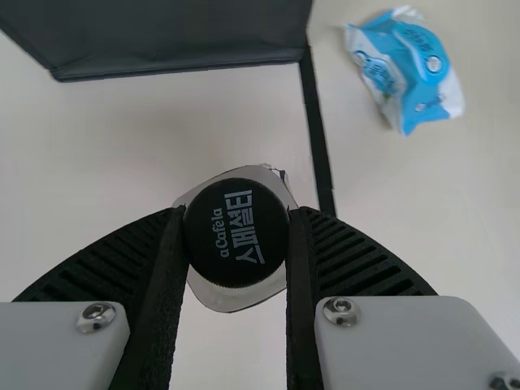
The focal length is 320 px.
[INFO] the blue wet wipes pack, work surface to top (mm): 68
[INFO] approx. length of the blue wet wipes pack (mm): 131
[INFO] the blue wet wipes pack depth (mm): 315
